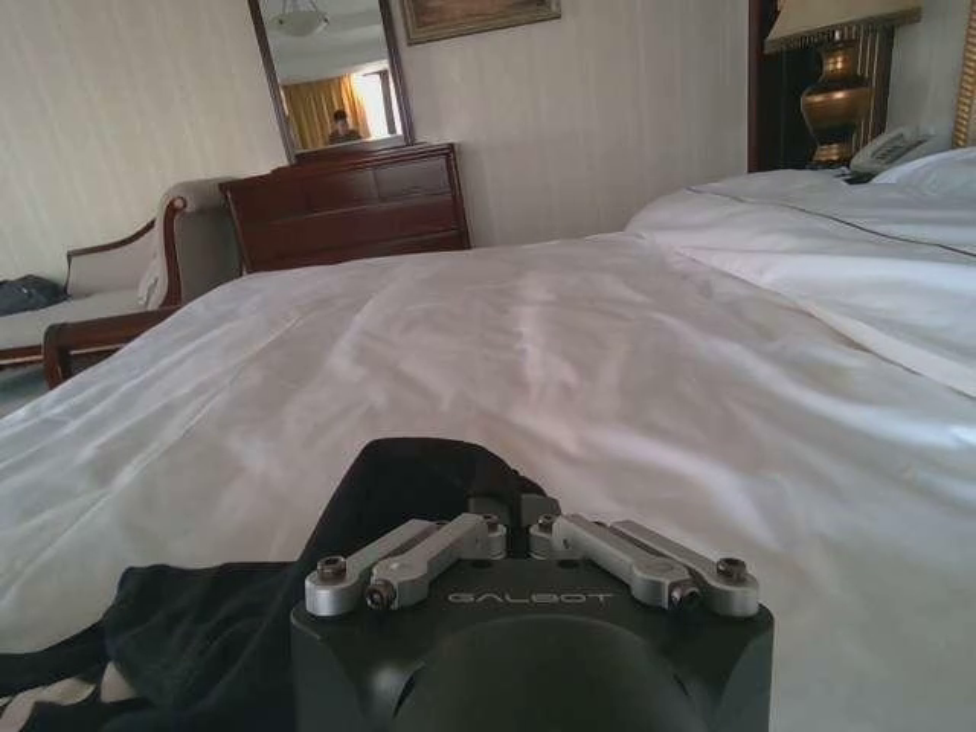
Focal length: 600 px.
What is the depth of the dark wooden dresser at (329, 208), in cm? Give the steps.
True size: about 113.2 cm
Opposite edges: (234, 219), (461, 194)
Apparent size = sqrt((461 - 234)^2 + (219 - 194)^2) = 228 px
Depth = focal length * true size / apparent size = 600 * 113.2 / 228 = 297.9 cm
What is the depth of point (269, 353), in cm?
85.3
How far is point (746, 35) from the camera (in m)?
3.036
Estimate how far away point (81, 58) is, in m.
3.099
